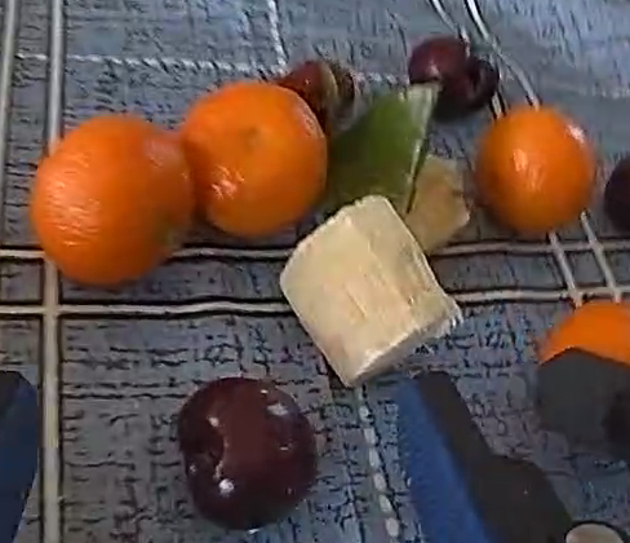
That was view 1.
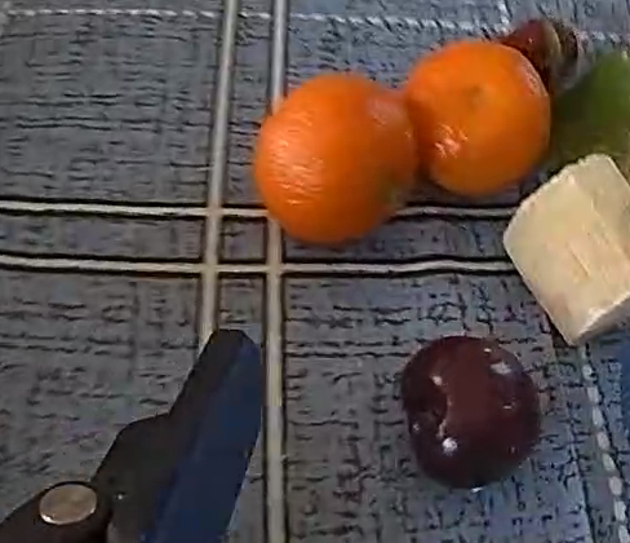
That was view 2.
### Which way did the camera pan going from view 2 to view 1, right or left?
right

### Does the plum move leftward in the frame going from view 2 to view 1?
yes

